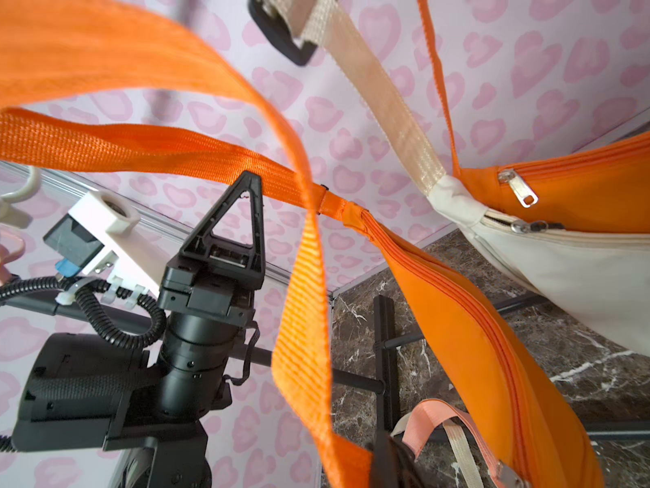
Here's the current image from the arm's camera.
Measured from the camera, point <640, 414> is thirty centimetres away.
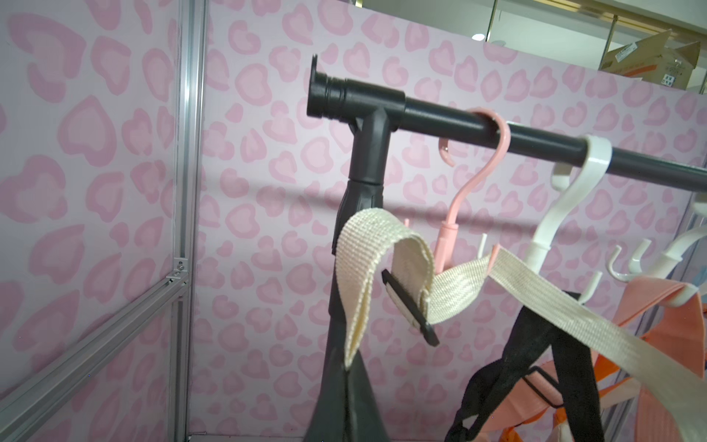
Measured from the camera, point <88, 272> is thirty-one centimetres away.
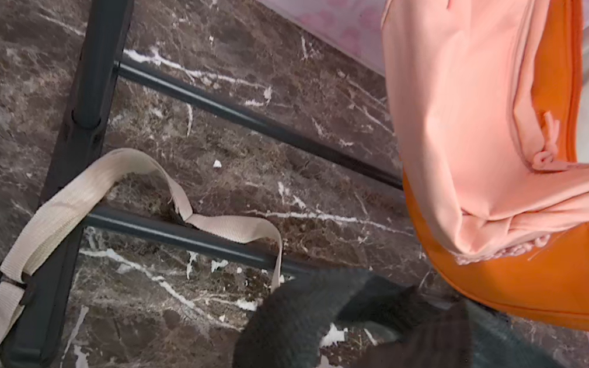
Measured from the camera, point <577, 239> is thirty-nine centimetres away.
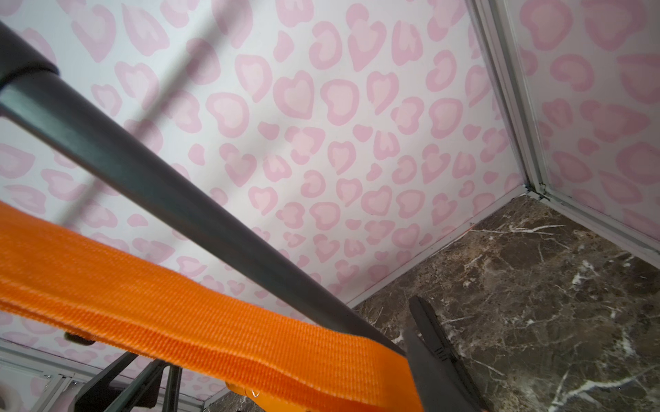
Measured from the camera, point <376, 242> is fifty-seven centimetres away.
